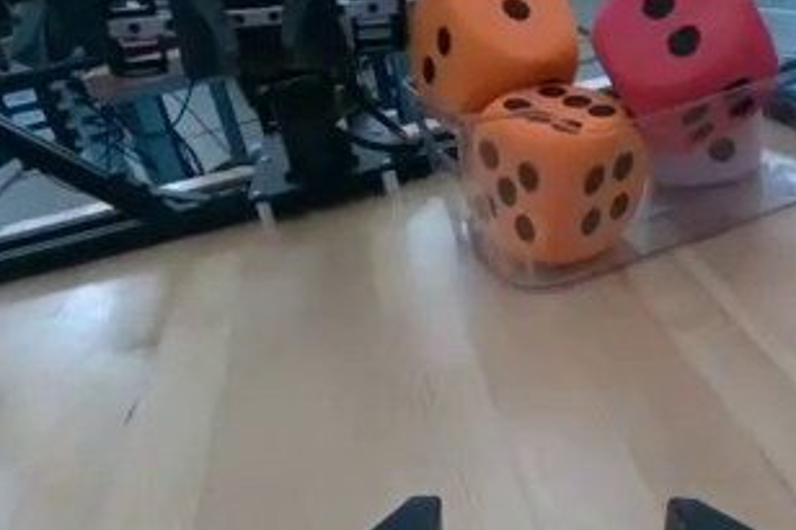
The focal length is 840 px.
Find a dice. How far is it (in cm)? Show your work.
Location: (497, 34)
Opposite edges: (409, 57), (567, 2)
Size in the image = √((567 - 409)² + (57 - 2)²) = 167 px
Actual size ≈ 10.0 cm
Distance = focal length · actual size / size in the image = 840 · 10.0 / 167 = 50.3 cm
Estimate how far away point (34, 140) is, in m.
0.647
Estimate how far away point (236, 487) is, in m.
0.380
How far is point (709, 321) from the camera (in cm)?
42.1
